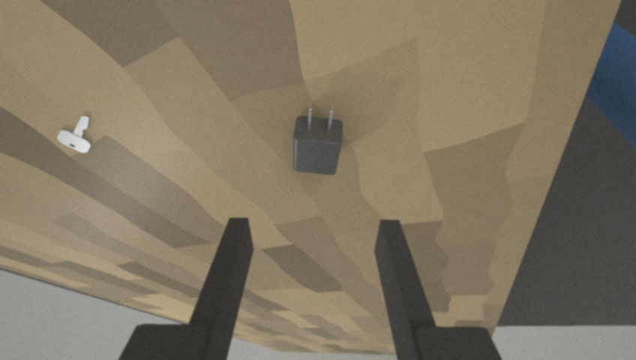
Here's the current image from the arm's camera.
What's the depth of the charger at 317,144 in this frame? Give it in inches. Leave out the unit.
6.7
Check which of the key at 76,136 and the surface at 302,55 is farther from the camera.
key at 76,136
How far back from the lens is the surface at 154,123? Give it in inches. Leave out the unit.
7.8
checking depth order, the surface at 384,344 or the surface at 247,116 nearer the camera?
surface at 247,116
